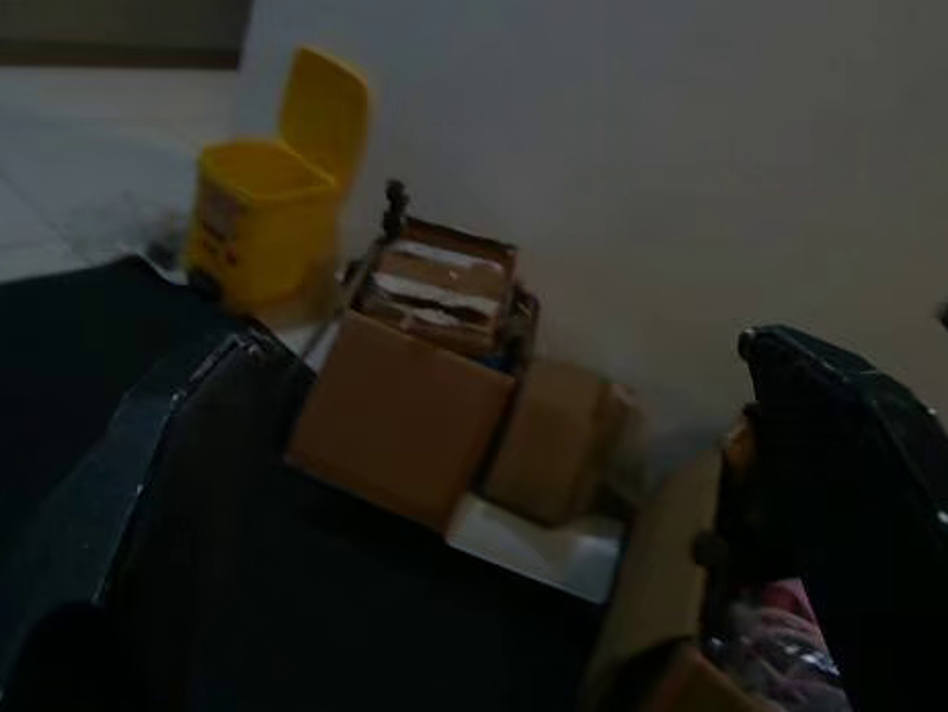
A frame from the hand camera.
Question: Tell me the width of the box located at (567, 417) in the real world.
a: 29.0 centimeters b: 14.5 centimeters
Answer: b

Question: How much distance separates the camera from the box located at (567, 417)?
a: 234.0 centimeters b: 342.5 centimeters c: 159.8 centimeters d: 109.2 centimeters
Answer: d

